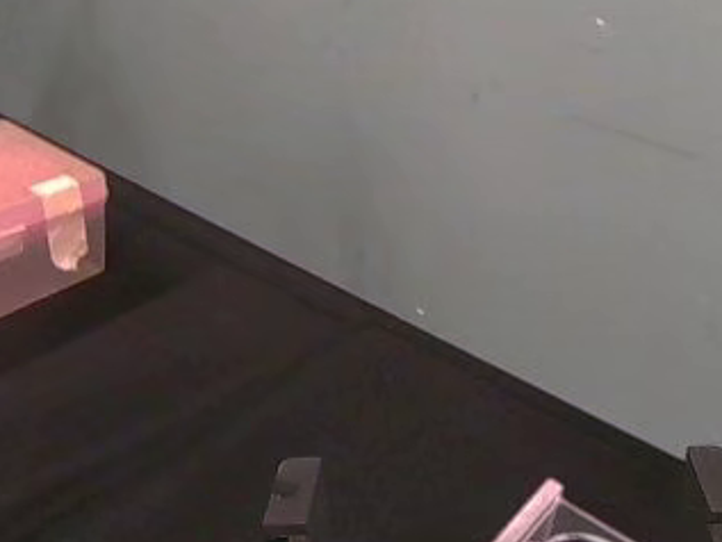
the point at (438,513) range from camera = 0.363 m
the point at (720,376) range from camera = 0.760 m
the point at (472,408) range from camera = 0.411 m
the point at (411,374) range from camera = 0.425 m
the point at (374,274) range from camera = 0.968 m
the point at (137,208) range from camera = 0.509 m
